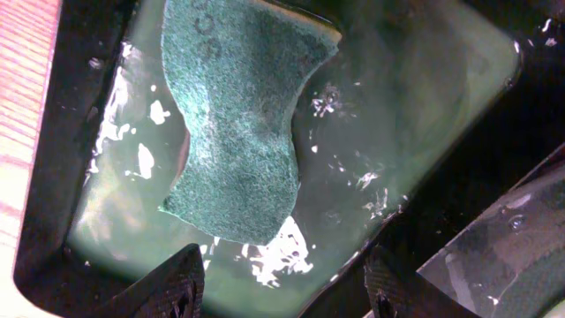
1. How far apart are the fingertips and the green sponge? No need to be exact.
Around 8 cm
